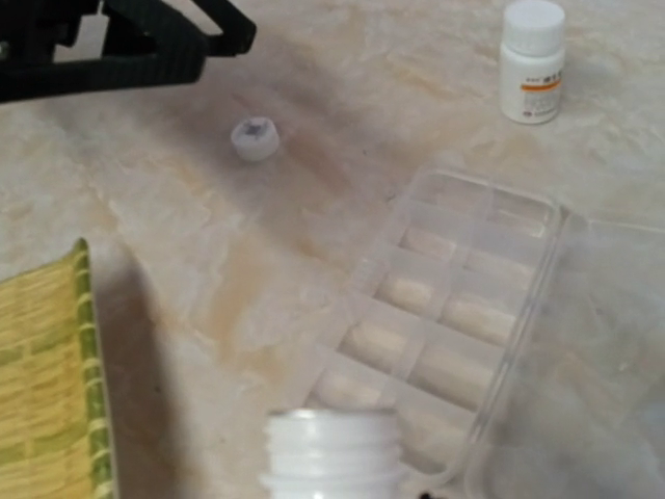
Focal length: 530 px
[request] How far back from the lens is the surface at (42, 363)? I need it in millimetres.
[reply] Maybe 207 millimetres.
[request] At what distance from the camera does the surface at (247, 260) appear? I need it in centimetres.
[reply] Roughly 24.7 centimetres.
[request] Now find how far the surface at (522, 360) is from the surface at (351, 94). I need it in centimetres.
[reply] Close to 19.0 centimetres.
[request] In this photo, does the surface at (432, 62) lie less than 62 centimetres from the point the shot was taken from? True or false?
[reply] True
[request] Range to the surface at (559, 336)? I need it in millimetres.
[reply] I'd say 193 millimetres.
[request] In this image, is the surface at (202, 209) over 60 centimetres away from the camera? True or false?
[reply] False
